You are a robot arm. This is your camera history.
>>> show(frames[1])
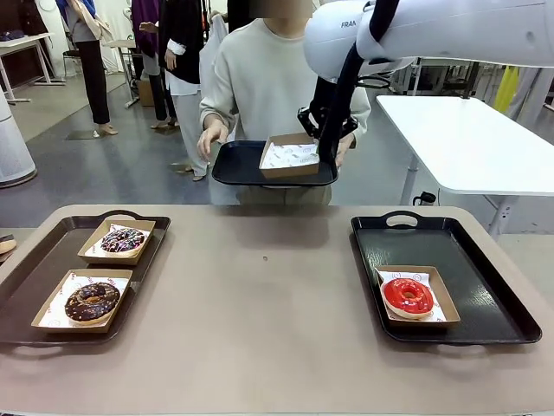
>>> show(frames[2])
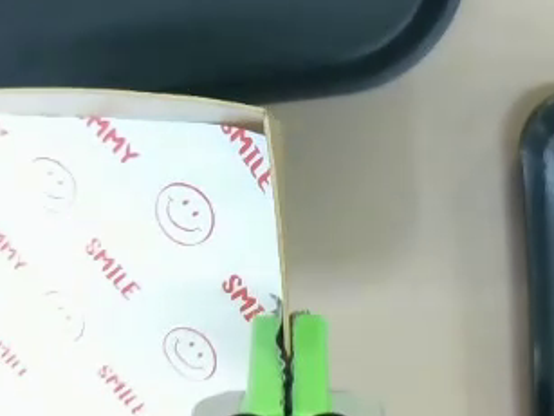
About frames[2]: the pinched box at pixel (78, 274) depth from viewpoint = 16 cm
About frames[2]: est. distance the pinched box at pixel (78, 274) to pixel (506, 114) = 28 cm
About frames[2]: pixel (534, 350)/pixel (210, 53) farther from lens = Pixel (534, 350)
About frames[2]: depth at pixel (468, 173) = 38 cm
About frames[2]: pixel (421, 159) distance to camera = 38 cm
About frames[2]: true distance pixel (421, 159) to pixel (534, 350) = 14 cm
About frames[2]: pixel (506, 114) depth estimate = 37 cm
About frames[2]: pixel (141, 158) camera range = 16 cm
